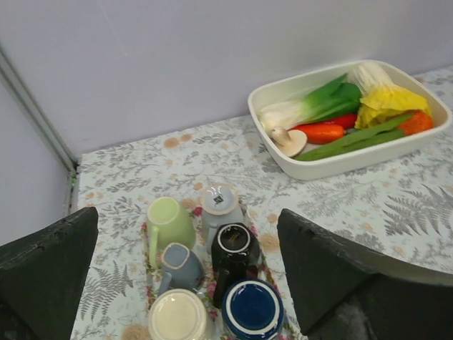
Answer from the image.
Dragging the rose-patterned tray seen at column 153, row 272 to the left in the image: away from the centre or toward the centre? Answer: away from the centre
If this photo were printed on thin paper, held up to a light and viewed from the back, on which side would the rose-patterned tray seen at column 153, row 272 be: right or left? Answer: right
